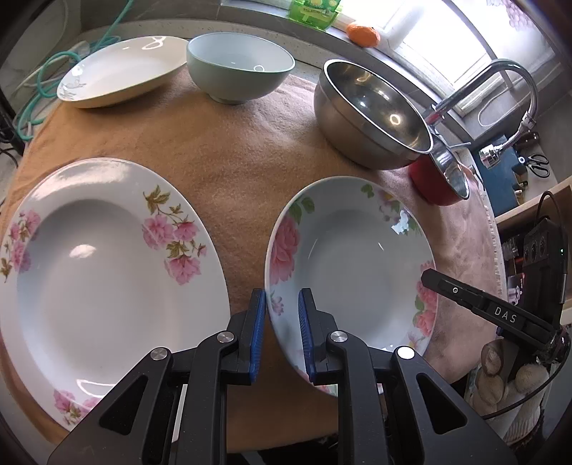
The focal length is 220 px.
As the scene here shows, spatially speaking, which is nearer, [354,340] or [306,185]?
[354,340]

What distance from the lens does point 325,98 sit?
0.552 feet

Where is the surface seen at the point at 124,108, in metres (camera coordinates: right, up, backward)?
(-0.160, 0.131, -0.152)

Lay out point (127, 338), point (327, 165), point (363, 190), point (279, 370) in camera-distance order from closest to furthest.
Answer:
point (127, 338)
point (279, 370)
point (363, 190)
point (327, 165)

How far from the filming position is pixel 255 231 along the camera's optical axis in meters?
0.17

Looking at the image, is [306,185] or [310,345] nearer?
[310,345]

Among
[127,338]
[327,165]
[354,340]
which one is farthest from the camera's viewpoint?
[327,165]

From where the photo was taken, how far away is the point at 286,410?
130 millimetres

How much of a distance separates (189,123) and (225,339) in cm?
18.6

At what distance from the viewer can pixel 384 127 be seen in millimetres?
217

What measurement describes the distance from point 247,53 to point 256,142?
0.12 metres

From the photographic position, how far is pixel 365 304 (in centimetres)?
17.2

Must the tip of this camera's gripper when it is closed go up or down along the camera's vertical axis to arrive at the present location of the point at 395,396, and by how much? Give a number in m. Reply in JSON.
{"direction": "down", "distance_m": 0.018}

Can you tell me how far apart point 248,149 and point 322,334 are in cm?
16.1

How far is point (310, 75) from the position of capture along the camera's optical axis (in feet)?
1.11

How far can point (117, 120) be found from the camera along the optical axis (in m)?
0.15

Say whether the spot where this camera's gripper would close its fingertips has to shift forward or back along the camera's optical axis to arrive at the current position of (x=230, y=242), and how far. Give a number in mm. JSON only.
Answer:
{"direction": "forward", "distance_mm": 26}

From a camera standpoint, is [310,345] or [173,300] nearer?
[310,345]

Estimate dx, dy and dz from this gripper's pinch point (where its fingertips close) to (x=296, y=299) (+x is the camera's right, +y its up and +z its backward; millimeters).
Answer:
(10, -5, -9)

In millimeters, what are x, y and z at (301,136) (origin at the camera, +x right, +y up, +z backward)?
(21, 106, -213)

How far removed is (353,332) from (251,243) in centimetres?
10.8

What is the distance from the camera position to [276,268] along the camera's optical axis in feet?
0.43

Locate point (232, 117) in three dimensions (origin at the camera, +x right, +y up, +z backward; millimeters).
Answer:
(-49, 119, -190)

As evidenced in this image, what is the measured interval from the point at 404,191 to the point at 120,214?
0.974 feet

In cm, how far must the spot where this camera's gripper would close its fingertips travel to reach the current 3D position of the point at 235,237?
5.6

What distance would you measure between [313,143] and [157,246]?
0.18 metres

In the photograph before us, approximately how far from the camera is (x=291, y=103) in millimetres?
228
